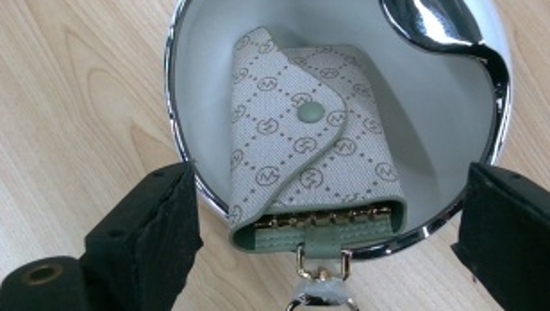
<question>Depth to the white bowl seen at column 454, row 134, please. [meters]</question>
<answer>Somewhere near 0.144 m.</answer>
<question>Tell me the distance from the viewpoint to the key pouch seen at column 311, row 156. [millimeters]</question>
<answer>It's about 137 mm away.</answer>
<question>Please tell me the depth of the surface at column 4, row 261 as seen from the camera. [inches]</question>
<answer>8.7 in or so.</answer>
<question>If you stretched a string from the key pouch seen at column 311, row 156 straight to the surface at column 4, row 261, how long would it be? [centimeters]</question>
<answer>The distance is about 19.1 cm.</answer>
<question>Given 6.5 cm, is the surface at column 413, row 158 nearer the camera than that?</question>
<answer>no</answer>
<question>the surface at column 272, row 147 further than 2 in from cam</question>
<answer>yes</answer>
